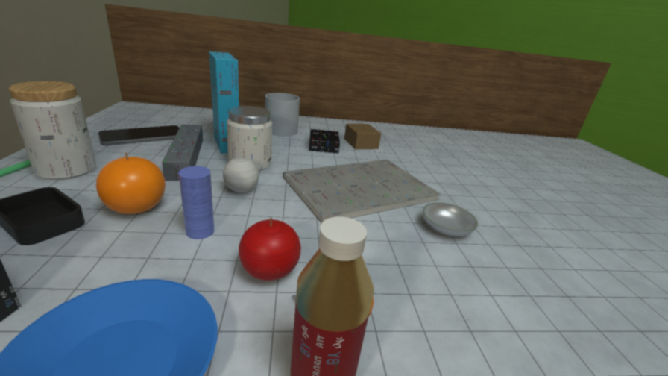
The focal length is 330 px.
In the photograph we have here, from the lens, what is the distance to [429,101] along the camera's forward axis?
104.0 centimetres

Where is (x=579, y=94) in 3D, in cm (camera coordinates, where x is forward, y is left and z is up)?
(107.4, -79.6, 30.3)

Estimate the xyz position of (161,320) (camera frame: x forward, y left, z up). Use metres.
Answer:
(0.309, 0.161, -0.123)

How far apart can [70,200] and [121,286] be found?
0.198 meters

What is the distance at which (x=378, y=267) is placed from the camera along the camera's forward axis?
1.369 feet

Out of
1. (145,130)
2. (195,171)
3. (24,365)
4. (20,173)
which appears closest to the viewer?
(24,365)

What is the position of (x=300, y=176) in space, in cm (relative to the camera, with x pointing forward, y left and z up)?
(59.7, 6.1, 2.1)

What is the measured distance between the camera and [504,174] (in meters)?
0.747

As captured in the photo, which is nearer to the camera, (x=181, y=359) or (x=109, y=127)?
(x=181, y=359)

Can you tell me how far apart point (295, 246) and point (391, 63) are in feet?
2.563

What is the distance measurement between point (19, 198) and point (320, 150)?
50.4 centimetres

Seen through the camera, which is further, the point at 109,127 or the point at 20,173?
the point at 109,127

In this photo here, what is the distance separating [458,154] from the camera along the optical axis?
836 millimetres

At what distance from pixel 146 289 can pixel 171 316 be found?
4.0 cm

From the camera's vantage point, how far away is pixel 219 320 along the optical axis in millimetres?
322

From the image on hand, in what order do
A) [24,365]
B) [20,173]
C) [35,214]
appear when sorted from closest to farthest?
[24,365] → [35,214] → [20,173]

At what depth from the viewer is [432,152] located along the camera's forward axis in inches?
32.64

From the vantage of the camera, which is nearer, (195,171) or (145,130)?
(195,171)

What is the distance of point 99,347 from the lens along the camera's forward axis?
0.920ft

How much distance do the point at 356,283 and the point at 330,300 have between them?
0.064ft

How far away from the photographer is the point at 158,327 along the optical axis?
0.304 m

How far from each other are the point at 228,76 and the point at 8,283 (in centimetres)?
44.6

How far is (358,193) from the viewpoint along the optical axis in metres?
0.563
